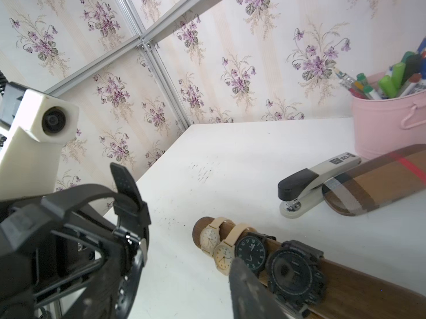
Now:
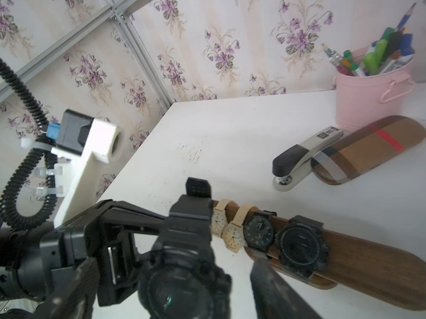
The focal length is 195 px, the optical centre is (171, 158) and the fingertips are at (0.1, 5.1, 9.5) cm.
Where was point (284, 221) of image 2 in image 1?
[278, 245]
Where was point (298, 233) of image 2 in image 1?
[291, 258]
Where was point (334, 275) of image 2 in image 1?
[330, 313]
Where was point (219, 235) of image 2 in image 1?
[211, 254]
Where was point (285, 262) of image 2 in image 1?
[274, 290]
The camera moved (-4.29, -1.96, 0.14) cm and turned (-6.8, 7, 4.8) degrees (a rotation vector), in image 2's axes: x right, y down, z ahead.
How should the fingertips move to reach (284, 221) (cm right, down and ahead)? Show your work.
Same point in image 1: (278, 245)
Lens distortion: small
Without the rotation = (278, 245) rotated by (6.8, -7, -4.8) degrees = (251, 207)
Parallax in x = 251 − 284 = -33 px
Pixels from centre = 251 − 171 = 80 px
Depth = (focal length × move right − pixels from centre × move ahead) ÷ parallax = (195 × (-4.29) − 80 × 0.14) ÷ (-33) = (-836.55 − 11.2) ÷ (-33) = -847.75 ÷ (-33) = 25.7 cm
Right of the camera ≈ 15.0 cm
Down from the camera ≈ 7.9 cm
Offset = (right, down, depth) − fingertips = (15.0, 7.9, 25.7) − (0.1, 5.1, 9.5) = (14.9, 2.8, 16.2) cm
Would closing now pinch that exact spot? no
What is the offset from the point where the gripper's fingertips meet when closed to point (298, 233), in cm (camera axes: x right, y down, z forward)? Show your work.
Same point in image 1: (291, 258)
Lens distortion: small
Without the rotation = (291, 258) rotated by (6.8, -7, -4.8) degrees = (262, 217)
Parallax in x = 262 − 298 = -36 px
Pixels from centre = 262 − 171 = 91 px
Depth = (focal length × move right − pixels from centre × move ahead) ÷ parallax = (195 × (-4.29) − 91 × 0.14) ÷ (-36) = (-836.55 − 12.74) ÷ (-36) = -849.29 ÷ (-36) = 23.6 cm
Right of the camera ≈ 15.4 cm
Down from the camera ≈ 8.5 cm
Offset = (right, down, depth) − fingertips = (15.4, 8.5, 23.6) − (0.1, 5.1, 9.5) = (15.3, 3.4, 14.1) cm
Would closing now pinch that exact spot? no
